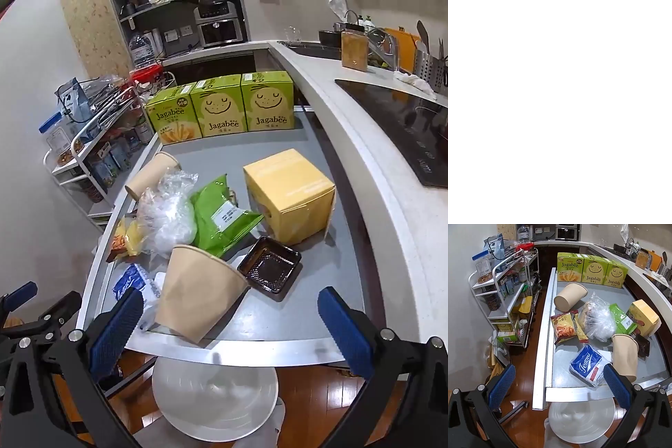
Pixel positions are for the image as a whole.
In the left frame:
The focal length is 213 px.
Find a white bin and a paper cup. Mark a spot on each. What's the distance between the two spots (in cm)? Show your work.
White bin: pixel (215, 400), depth ≈ 43.6 cm
Paper cup: pixel (201, 293), depth ≈ 20.0 cm
Gap across the image ≈ 39.2 cm
Depth gap = 43.6 − 20.0 = 23.6 cm
Total distance = √(gap across the image² + depth gap²) = √(39.2² + 23.6²) = 45.8 cm
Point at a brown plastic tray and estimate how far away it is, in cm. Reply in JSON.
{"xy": [270, 269], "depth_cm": 23.2}
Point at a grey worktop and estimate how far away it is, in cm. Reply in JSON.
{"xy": [312, 303], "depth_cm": 21.3}
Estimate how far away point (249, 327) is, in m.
0.212
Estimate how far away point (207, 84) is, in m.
0.364
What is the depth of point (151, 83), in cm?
88.3
